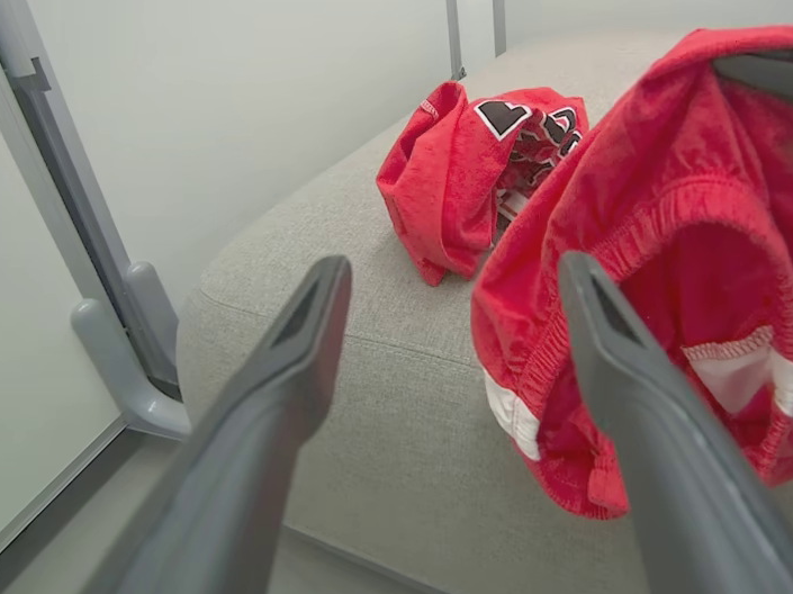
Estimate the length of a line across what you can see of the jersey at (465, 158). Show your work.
True size ≈ 9.7 cm
Opposite edges: (412, 115), (512, 197)
Size in the image = √((512 - 412)² + (197 - 115)²) = 129 px
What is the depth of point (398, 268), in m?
0.42
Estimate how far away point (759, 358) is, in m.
0.19
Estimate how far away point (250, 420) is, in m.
0.07
